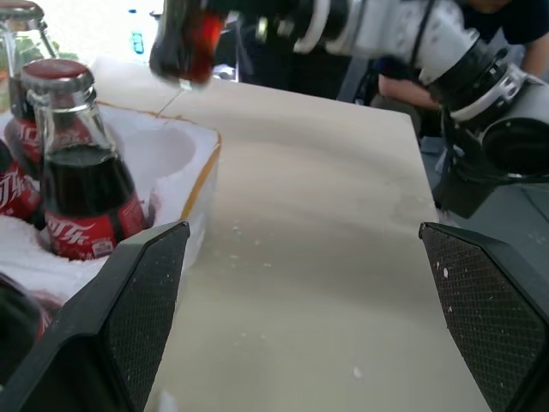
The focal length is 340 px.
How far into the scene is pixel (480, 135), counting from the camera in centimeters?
31.2
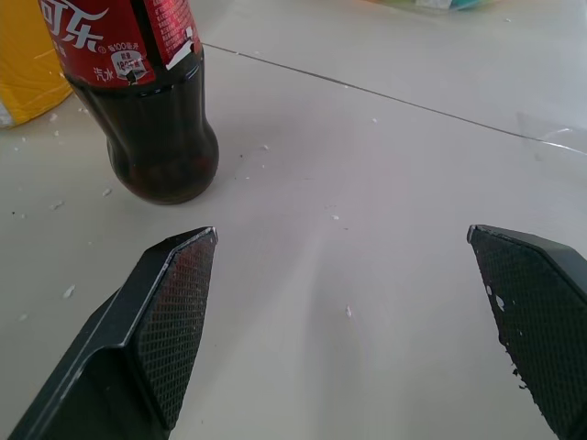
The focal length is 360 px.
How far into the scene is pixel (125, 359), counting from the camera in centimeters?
5.7
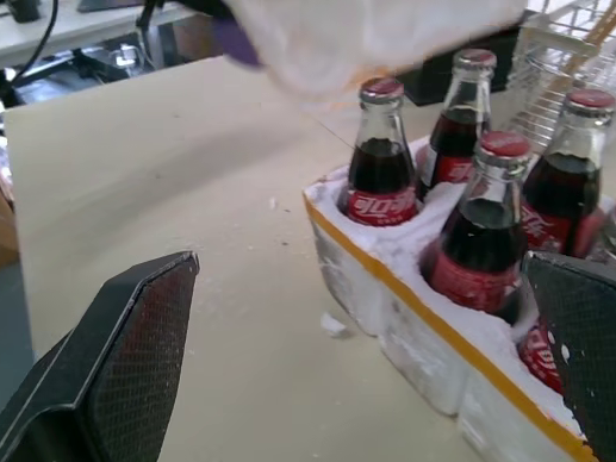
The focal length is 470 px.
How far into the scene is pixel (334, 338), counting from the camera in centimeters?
37.6
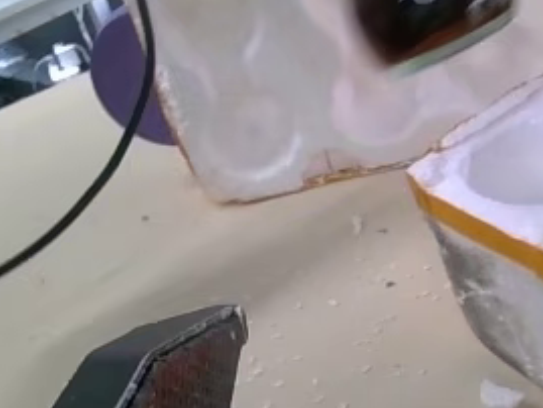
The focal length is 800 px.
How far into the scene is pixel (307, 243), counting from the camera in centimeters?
51.8
